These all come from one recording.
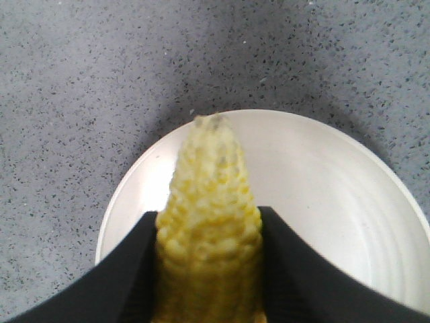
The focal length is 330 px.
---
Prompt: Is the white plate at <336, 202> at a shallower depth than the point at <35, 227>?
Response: yep

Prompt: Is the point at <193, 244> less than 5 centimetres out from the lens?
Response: nope

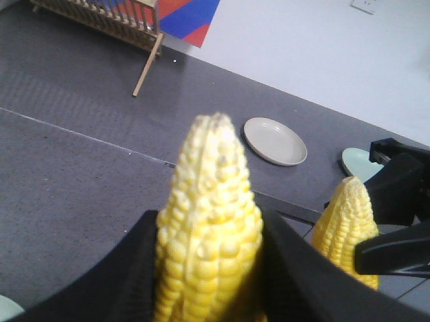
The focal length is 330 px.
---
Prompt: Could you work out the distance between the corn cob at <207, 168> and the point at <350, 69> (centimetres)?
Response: 125.5 centimetres

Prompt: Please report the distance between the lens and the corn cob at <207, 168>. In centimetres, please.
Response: 9.2 centimetres

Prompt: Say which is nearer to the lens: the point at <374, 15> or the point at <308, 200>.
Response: the point at <308, 200>

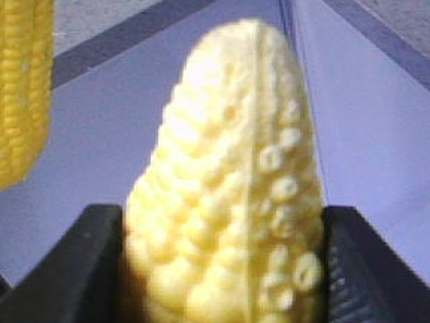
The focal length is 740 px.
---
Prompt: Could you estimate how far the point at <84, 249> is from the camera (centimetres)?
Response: 10.1 centimetres

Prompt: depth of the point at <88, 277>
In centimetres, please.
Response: 9.5 centimetres

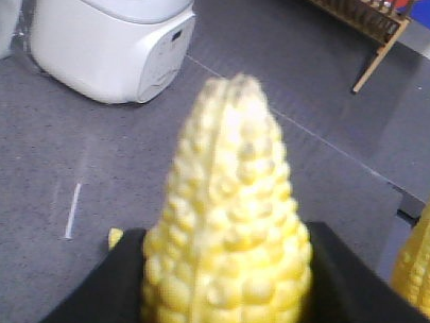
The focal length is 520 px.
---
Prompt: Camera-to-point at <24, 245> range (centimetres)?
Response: 60.4 centimetres

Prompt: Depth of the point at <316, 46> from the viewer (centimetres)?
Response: 116.2 centimetres

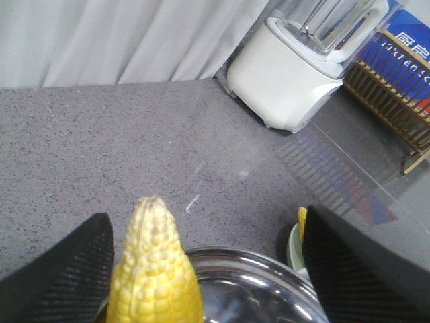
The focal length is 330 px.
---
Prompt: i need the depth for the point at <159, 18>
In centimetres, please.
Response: 48.7 centimetres

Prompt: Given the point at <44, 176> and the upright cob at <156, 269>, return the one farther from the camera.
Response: the point at <44, 176>

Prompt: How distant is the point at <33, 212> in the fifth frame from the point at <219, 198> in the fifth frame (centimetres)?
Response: 24.9 centimetres

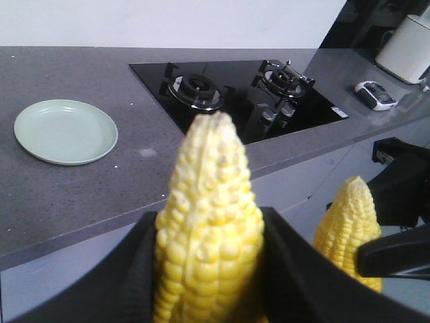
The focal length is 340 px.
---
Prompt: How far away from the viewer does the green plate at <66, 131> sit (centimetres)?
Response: 70.1 centimetres

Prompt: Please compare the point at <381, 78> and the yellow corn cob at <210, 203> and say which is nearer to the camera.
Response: the yellow corn cob at <210, 203>

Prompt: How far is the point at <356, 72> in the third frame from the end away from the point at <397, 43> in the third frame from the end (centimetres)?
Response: 25.5 centimetres

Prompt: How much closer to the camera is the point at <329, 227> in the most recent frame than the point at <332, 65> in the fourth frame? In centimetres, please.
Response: 90.5 centimetres

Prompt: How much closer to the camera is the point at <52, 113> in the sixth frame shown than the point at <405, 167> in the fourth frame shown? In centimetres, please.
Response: 22.8 centimetres

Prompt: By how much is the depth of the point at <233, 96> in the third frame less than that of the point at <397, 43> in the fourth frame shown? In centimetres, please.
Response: 120.4 centimetres

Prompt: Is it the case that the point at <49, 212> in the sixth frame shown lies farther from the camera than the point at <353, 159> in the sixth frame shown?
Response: nope

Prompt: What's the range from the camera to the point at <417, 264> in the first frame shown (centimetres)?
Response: 17.4 centimetres

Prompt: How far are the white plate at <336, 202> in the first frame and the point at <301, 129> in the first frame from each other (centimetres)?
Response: 4.8 centimetres

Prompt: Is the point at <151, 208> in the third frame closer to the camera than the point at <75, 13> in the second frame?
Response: yep

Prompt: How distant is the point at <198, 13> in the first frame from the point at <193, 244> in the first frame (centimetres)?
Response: 19.2 centimetres

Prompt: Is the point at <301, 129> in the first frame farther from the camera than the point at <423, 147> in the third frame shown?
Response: nope

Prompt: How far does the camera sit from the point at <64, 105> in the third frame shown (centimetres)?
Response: 75.2 centimetres

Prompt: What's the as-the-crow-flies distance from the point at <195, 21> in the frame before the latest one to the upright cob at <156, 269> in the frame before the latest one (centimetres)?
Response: 49.9 centimetres

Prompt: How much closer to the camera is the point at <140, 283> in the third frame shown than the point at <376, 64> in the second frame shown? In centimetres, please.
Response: 105.9 centimetres

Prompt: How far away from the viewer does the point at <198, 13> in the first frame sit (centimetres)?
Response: 23.8 centimetres

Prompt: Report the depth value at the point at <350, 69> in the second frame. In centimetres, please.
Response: 119.9 centimetres

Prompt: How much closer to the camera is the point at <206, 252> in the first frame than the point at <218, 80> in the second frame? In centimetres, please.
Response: 107.6 centimetres

